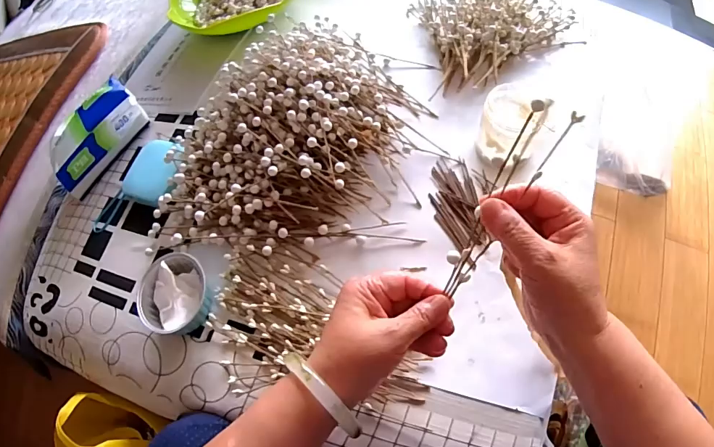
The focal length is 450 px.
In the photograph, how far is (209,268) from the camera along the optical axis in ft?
1.49

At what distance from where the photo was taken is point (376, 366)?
0.29 meters

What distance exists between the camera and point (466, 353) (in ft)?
1.27

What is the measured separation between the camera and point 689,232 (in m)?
0.82

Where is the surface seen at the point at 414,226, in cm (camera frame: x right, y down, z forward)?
(5.9, 0.3, 45.3)

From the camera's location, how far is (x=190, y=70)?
24.68 inches

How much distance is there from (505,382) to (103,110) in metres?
0.59

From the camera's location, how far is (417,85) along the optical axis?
0.54 m

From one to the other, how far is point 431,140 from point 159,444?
41.6 centimetres

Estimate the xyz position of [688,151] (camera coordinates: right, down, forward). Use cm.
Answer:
(84.5, -22.9, 92.2)

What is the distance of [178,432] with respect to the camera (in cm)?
34.0

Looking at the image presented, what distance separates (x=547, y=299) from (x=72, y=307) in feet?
1.74

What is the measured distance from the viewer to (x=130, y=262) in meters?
0.48

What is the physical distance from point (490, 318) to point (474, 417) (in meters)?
0.10

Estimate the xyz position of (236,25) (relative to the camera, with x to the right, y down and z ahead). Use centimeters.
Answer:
(-19.7, -30.2, 61.8)

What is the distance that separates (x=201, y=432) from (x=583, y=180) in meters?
0.48

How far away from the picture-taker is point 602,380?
0.816 feet
